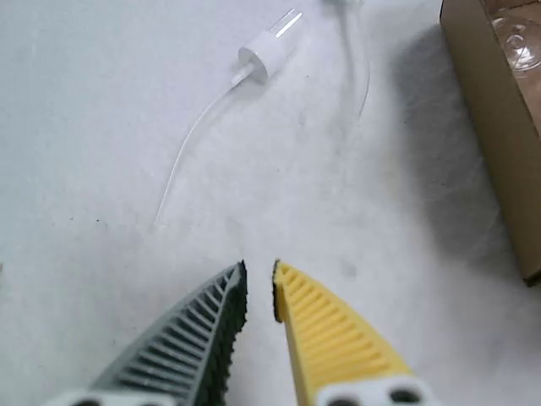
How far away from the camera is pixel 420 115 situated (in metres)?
0.202

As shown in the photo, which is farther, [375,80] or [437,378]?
[375,80]

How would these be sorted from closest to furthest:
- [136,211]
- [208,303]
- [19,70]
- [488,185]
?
1. [208,303]
2. [488,185]
3. [136,211]
4. [19,70]

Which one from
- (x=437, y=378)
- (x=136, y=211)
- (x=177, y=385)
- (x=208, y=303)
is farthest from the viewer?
(x=136, y=211)

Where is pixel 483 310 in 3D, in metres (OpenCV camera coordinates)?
(0.088, 0.043, 0.157)

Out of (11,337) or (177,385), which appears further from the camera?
(11,337)

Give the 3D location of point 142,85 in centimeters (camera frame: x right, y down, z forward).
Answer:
(-8.5, -7.9, 25.4)

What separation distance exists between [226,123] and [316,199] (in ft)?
0.243

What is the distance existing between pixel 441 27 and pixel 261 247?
164mm

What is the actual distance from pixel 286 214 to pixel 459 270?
82 mm

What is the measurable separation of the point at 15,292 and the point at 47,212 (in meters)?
0.047

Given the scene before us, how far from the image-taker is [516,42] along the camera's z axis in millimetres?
198

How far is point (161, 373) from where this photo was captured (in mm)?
83

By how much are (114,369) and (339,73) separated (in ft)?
0.643

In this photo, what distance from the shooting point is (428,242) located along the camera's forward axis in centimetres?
17.4

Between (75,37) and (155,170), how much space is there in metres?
0.152

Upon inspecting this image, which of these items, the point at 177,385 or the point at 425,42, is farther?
the point at 425,42

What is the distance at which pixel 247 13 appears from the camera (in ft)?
0.864

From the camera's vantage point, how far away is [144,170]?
223 millimetres

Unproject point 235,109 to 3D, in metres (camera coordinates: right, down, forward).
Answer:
(-0.021, -0.057, 0.229)

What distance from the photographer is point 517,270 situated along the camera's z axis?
160mm

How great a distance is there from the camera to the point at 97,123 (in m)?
0.247

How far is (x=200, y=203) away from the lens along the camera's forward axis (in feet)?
0.676
